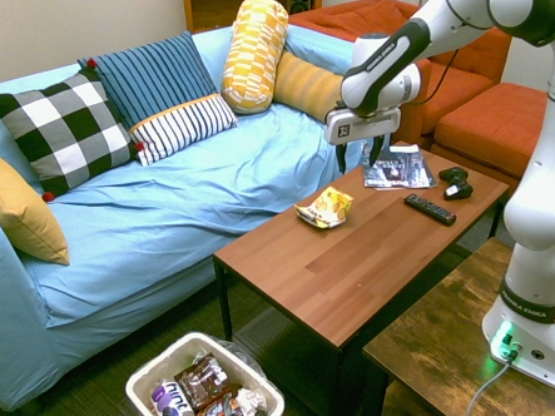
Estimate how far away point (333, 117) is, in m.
1.162
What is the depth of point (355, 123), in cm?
118.9
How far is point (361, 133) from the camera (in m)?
1.212
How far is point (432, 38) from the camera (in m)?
0.863
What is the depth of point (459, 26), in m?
0.836
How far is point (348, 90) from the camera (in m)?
1.009
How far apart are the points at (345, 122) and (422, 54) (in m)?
0.315
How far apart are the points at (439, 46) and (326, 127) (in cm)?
37.6
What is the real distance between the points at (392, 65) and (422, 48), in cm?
6.5
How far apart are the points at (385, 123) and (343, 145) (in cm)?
11.9
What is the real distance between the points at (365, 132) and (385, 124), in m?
0.058
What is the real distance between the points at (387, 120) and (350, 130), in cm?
10.8
